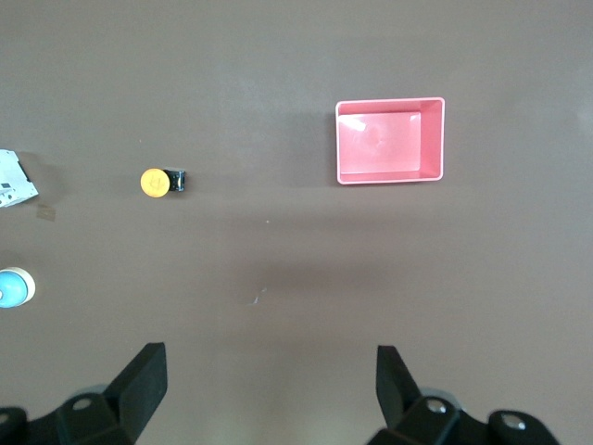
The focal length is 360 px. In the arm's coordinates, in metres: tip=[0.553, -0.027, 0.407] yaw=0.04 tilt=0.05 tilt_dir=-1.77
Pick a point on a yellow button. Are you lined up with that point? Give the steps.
Yellow button: at (155, 183)
Where the gripper would land: (292, 220)
Offset right in the image ≈ -0.182 m
Offset up in the image ≈ 0.065 m
Image right, in the arm's axes = (cos(yaw), sin(yaw)) = (cos(0.04), sin(0.04)) = (0.999, 0.040)
Image up, in the arm's axes = (-sin(yaw), cos(yaw)) = (-0.040, 0.999)
Move = offset right × image right + offset up × image up = -0.182 × (0.999, 0.040) + 0.065 × (-0.040, 0.999) = (-0.184, 0.058) m
New position = tip + move = (0.553, -0.027) + (-0.184, 0.058) = (0.369, 0.031) m
Length of the move = √((-0.184)² + 0.058²) = 0.193 m
Lined up (within 0.02 m)? 0.193 ≥ 0.02, so no
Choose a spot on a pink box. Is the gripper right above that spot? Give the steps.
Pink box: at (390, 138)
Where the gripper would land: (292, 220)
Offset right in the image ≈ 0.151 m
Offset up in the image ≈ 0.124 m
Image right, in the arm's axes = (cos(yaw), sin(yaw)) = (cos(0.04), sin(0.04)) = (0.999, 0.040)
Image up, in the arm's axes = (-sin(yaw), cos(yaw)) = (-0.040, 0.999)
Move = offset right × image right + offset up × image up = 0.151 × (0.999, 0.040) + 0.124 × (-0.040, 0.999) = (0.146, 0.130) m
New position = tip + move = (0.553, -0.027) + (0.146, 0.130) = (0.699, 0.103) m
Length of the move = √(0.146² + 0.130²) = 0.195 m
Lined up (within 0.02 m)? 0.195 ≥ 0.02, so no
